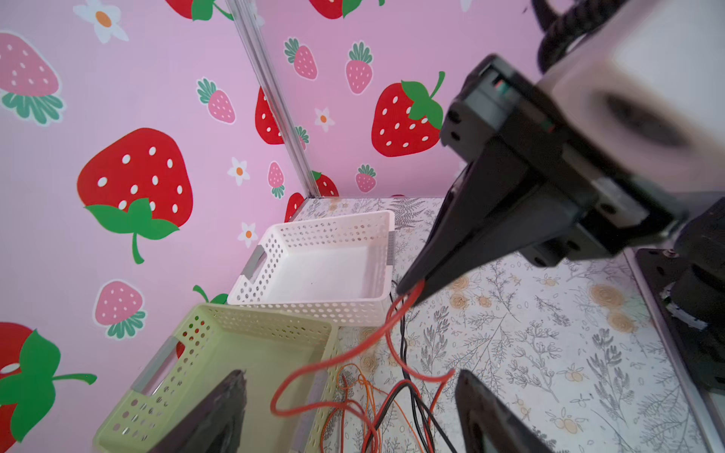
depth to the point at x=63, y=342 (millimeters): 372
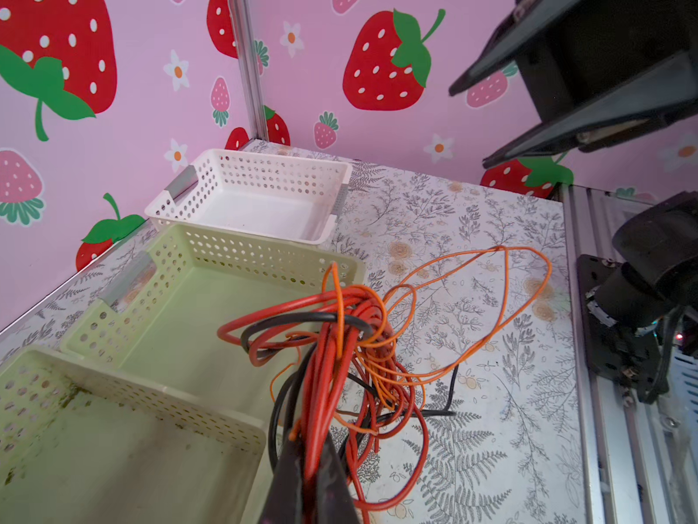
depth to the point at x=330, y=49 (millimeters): 647
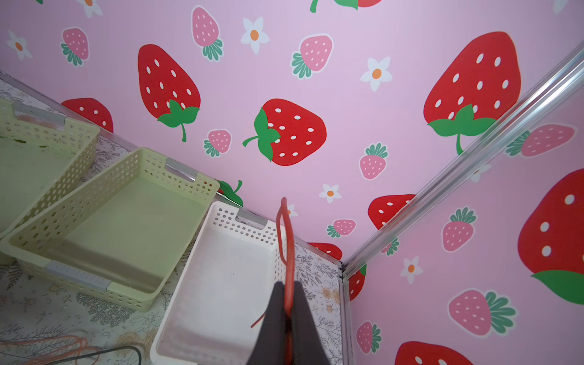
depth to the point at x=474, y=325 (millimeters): 332
